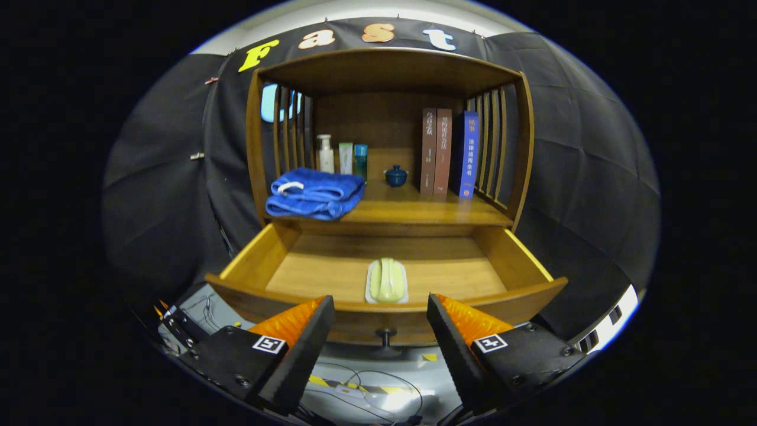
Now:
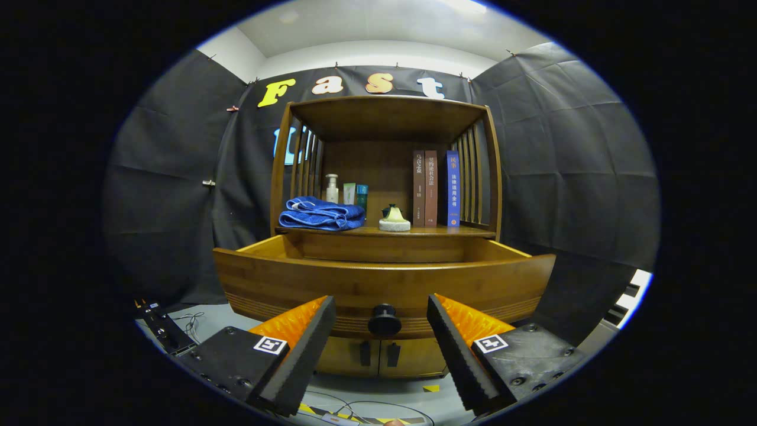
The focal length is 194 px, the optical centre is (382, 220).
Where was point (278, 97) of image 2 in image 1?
[260, 58]
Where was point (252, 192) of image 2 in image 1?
[244, 156]
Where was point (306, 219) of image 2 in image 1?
[295, 205]
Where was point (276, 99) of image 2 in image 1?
[258, 60]
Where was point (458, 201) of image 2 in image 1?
[473, 169]
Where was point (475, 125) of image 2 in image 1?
[502, 88]
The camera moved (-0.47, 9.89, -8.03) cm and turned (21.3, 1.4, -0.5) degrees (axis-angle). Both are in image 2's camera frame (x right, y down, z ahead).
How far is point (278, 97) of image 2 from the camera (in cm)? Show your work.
Match in image 1: (260, 58)
Lens distortion: too large to triangulate
Estimated depth ≈ 96.5 cm
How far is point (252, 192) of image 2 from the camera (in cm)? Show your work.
Match in image 1: (244, 156)
Lens distortion: too large to triangulate
Estimated depth ≈ 100.4 cm
